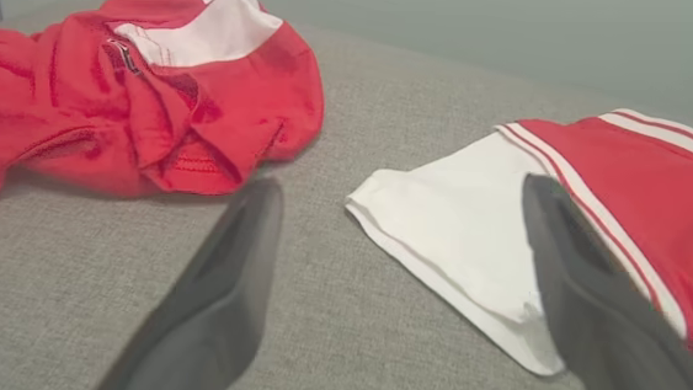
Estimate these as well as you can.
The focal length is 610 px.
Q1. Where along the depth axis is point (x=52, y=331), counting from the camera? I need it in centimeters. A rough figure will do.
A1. ~22 cm

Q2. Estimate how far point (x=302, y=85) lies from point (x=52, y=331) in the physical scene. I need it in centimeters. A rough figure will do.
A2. ~16 cm

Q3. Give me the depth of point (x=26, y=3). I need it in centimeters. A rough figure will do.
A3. ~76 cm

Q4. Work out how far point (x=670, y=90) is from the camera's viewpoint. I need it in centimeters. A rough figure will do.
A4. ~67 cm

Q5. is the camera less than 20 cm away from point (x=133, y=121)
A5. no

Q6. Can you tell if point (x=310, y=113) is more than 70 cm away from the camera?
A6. no

